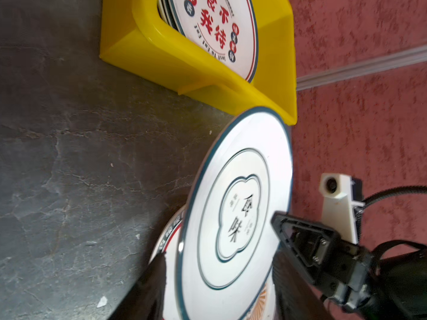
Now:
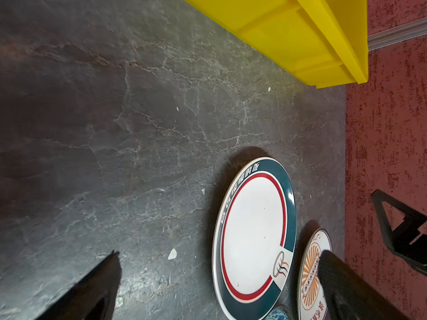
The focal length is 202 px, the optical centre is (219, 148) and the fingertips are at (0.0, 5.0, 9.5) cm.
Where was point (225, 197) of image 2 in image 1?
[159, 240]
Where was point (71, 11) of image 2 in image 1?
[0, 96]
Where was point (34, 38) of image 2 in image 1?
out of view
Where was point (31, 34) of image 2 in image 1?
out of view
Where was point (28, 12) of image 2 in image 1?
out of view
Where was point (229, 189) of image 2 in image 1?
[163, 232]
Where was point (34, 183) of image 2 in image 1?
out of view
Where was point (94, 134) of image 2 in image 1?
[20, 202]
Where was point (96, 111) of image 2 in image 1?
[23, 181]
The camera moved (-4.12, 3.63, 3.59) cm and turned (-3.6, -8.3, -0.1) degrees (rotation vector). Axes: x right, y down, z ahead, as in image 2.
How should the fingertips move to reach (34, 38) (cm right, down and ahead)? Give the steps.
In image 1: out of view, so can't triangulate
Estimated depth: about 11.6 cm
Right of the camera: about -10.7 cm
Down from the camera: about -5.9 cm
From the fingertips = (right, down, depth) - fingertips = (-10.7, -5.9, 11.6) - (0.0, 5.0, 9.5) = (-10.7, -10.9, 2.1) cm
Between the fingers? no
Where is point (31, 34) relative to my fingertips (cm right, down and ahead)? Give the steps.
In image 1: out of view, so can't triangulate
Estimated depth: about 11.6 cm
Right of the camera: about -10.9 cm
Down from the camera: about -6.1 cm
From the fingertips = (right, down, depth) - fingertips = (-10.9, -6.1, 11.6) - (0.0, 5.0, 9.5) = (-10.9, -11.1, 2.1) cm
Between the fingers? no
